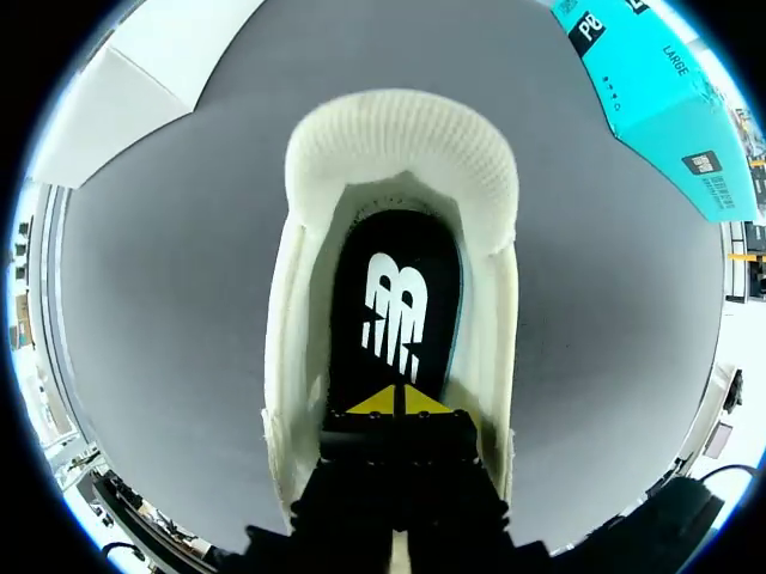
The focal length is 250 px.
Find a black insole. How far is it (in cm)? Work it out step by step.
Pixel: (397, 275)
Edge pixels: (332, 309), (456, 315)
Size in pixels = √((456 - 332)² + (315 - 309)²) = 124 px
Actual size ≈ 6.1 cm
Distance = focal length × actual size / size in pixels = 250 × 6.1 / 124 = 12.3 cm
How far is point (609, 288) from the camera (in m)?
0.16
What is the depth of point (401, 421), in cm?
7.3
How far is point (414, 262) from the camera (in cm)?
12.0
